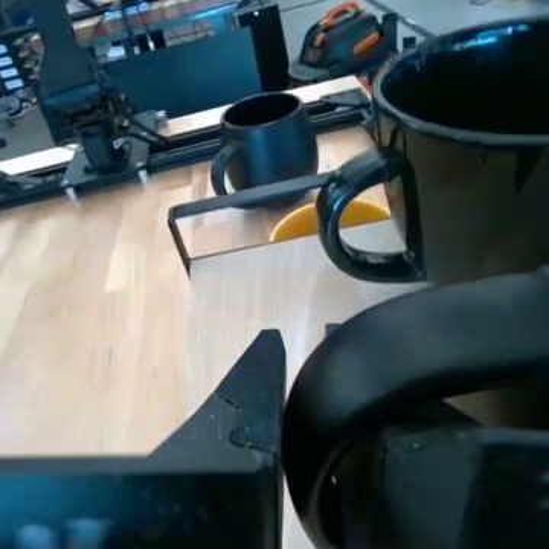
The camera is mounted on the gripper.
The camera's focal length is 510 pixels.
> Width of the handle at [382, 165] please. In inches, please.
approx. 1.4 in
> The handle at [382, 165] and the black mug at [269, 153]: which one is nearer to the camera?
the handle
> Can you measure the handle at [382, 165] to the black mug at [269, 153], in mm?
approx. 348 mm
